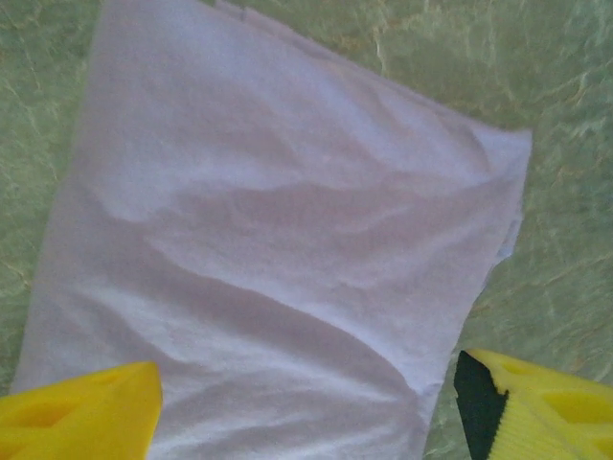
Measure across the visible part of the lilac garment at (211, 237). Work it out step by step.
True span ~ 22.9 cm
Edges: (56, 199), (472, 302)
Apparent span = sqrt((472 - 56)**2 + (302 - 199)**2) = 429 px
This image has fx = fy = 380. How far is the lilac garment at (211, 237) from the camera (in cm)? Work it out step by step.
Depth = focal length * true span / apparent span = 380 * 22.9 / 429 = 20.3 cm
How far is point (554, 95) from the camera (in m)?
0.226
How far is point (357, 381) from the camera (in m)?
0.218
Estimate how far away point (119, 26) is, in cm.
16.4
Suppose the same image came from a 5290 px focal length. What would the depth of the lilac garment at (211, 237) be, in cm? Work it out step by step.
Depth = focal length * true span / apparent span = 5290 * 22.9 / 429 = 282.4 cm
